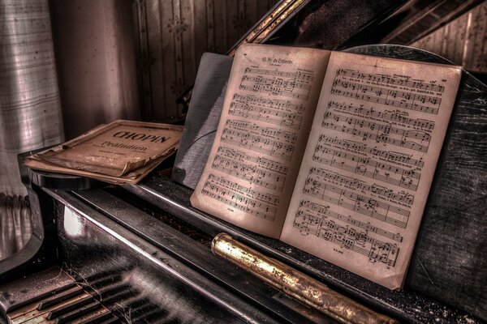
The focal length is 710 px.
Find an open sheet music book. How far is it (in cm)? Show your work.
Pixel: (329, 154)
Endpoints: (215, 142), (434, 164)
Size in pixels = √((434 − 215)² + (164 − 142)²) = 220 px
Actual size ≈ 42.0 cm
Depth = focal length × actual size / size in pixels = 710 × 42.0 / 220 = 135.5 cm
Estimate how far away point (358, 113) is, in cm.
133.9
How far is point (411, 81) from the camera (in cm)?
128.6
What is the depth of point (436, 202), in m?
1.250
